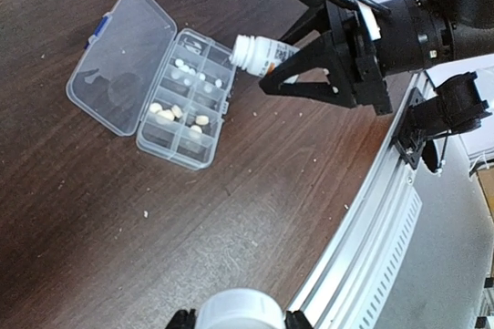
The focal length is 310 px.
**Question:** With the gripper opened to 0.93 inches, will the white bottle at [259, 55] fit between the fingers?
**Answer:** No.

